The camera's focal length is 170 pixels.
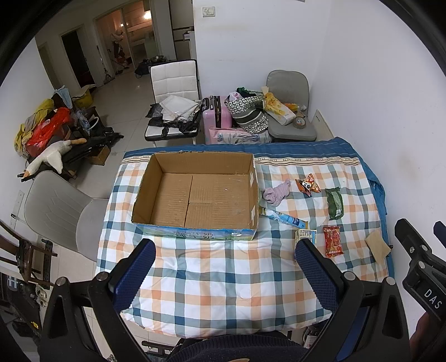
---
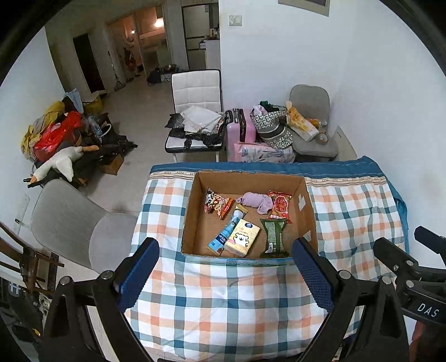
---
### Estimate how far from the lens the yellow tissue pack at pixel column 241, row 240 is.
43.3cm

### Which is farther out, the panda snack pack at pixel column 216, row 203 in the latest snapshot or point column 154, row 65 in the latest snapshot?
point column 154, row 65 in the latest snapshot

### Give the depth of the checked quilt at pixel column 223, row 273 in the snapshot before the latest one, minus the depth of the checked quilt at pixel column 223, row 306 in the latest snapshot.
6.5cm

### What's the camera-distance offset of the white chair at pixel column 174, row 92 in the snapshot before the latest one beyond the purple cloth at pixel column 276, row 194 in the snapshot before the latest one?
68.5cm

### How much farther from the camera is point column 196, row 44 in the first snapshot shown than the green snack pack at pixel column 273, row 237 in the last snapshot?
49.1cm

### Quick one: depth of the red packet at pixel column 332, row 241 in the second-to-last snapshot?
45.9cm

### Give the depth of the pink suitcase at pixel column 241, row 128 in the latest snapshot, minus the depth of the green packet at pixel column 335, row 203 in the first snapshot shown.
68.9cm

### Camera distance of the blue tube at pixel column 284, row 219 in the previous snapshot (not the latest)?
50.3cm

